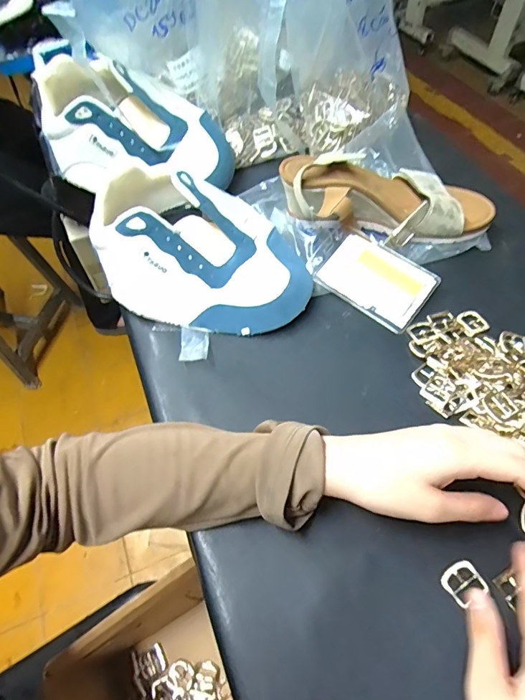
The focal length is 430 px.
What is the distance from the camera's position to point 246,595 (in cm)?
31.0

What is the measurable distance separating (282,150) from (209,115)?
0.107 m

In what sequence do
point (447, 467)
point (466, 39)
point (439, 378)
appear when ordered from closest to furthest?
1. point (447, 467)
2. point (439, 378)
3. point (466, 39)

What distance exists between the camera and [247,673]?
28.7 cm

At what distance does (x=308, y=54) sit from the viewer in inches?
21.00

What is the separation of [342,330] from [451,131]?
176.7cm

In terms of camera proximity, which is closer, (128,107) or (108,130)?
(108,130)

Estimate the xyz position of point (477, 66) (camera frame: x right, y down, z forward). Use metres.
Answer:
(0.961, -1.269, 1.907)

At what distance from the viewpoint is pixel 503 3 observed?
5.667 ft

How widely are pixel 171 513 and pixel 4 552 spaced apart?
0.359ft

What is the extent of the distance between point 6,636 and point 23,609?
2.06 inches

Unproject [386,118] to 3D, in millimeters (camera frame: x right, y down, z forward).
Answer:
(145, -269, 495)

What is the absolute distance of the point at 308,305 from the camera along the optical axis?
446 millimetres

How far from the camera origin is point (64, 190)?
1.807 ft

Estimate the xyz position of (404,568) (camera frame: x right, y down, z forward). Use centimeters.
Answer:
(10.3, 15.8, 30.9)

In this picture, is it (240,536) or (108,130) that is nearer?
(240,536)

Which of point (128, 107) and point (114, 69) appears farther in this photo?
point (128, 107)

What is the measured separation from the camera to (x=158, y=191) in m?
0.492

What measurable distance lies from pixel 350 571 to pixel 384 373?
174mm

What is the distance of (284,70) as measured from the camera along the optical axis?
1.834ft

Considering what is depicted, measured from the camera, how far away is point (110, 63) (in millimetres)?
489

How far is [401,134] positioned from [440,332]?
10.02 inches

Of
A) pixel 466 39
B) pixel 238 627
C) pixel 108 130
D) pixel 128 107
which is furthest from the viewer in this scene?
pixel 466 39
